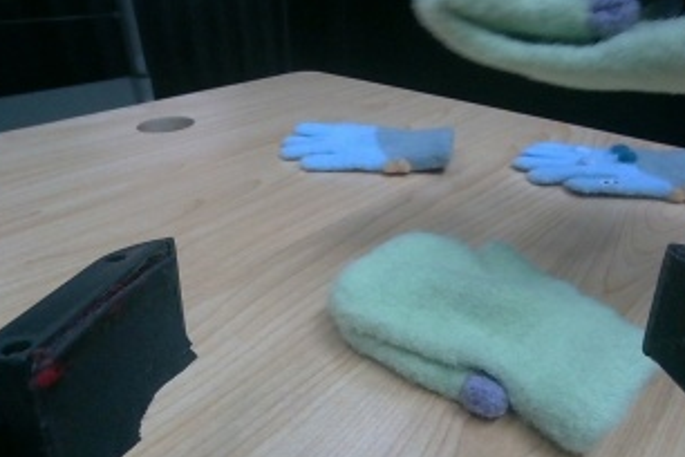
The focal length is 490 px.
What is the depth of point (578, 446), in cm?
14.5
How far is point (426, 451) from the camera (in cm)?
15.1
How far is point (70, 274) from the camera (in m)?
0.233
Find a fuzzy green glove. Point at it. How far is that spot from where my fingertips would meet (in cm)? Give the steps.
Where the fingertips would meet: pixel (410, 276), depth: about 11.4 cm
Fuzzy green glove: pixel (451, 310), depth: about 17.7 cm
Ahead = object depth - fingertip depth = 17.7 - 11.4 = 6.3 cm
Right of the fingertips: about 2.0 cm
Down from the fingertips: about 1.6 cm
Total distance = sqrt(ahead^2 + right^2 + down^2) = sqrt(6.3^2 + 2.0^2 + 1.6^2) = 6.8 cm
